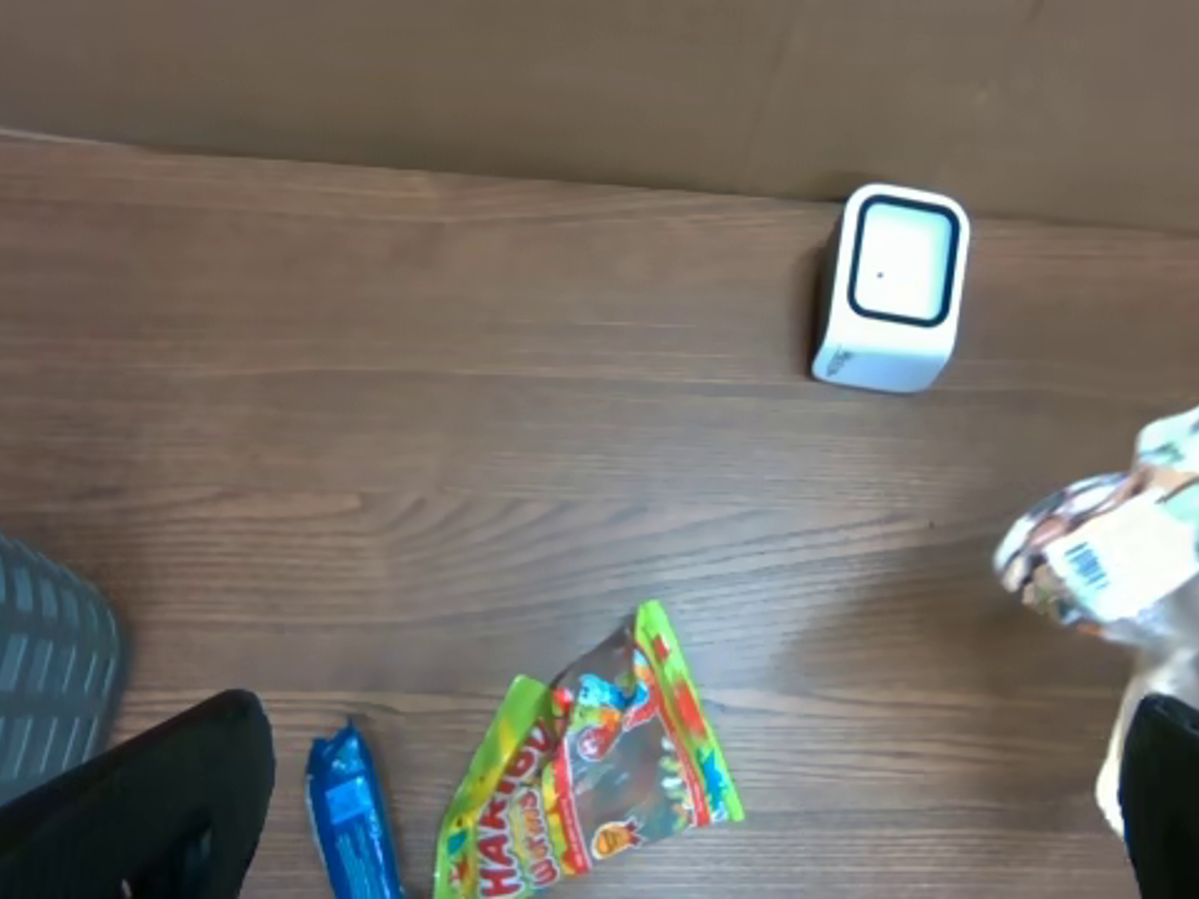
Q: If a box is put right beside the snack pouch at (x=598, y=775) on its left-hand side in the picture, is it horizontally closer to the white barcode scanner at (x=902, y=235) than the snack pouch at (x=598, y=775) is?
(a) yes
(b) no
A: b
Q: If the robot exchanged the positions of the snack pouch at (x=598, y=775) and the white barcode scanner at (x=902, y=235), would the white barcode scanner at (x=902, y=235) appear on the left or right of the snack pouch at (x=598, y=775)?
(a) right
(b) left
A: b
